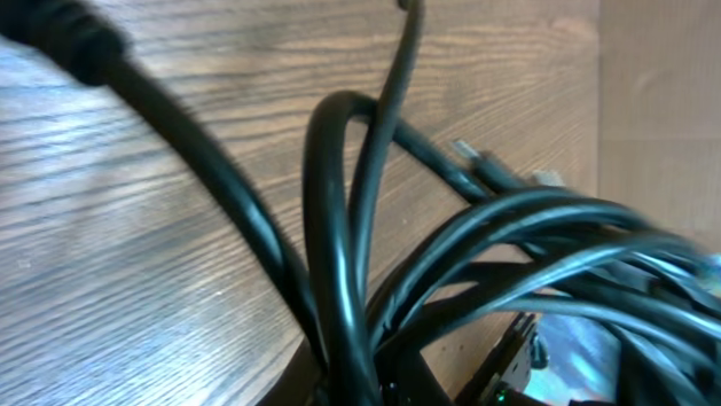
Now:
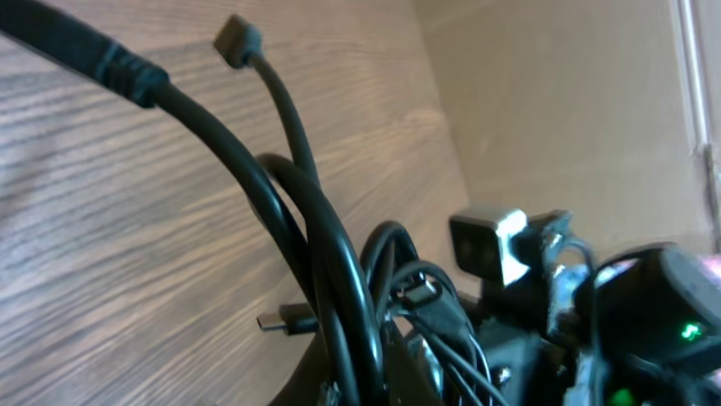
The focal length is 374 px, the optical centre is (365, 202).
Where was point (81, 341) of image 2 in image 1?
[157, 165]
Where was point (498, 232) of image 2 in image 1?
moved
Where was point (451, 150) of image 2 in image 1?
[593, 82]
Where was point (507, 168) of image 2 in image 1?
[662, 115]
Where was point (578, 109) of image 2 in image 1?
out of view
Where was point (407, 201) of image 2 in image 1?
[532, 125]
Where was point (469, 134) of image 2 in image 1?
[624, 65]
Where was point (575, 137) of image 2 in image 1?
out of view
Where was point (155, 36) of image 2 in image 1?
out of view
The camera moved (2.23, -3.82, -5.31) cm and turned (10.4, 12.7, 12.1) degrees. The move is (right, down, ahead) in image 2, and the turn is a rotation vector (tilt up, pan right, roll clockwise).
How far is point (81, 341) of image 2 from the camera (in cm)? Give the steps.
In image 1: (157, 165)
Lens distortion: small
With the camera's turn undone = (157, 165) rotated by (-10.4, -12.7, -12.1) degrees = (32, 295)
Shift in x = 32 - 81 = -49 px
Pixels from centre = 32 - 365 = -333 px
Depth = (focal length * move right - pixels from centre * move ahead) / shift = (374 * 2.23 - (-333) * (-5.31)) / (-49) = (834.02 - 1768.23) / (-49) = -934.21 / (-49) = 19.1 cm
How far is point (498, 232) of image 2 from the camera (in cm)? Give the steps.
In image 1: it moved, so can't triangulate
Estimated depth: about 20.3 cm
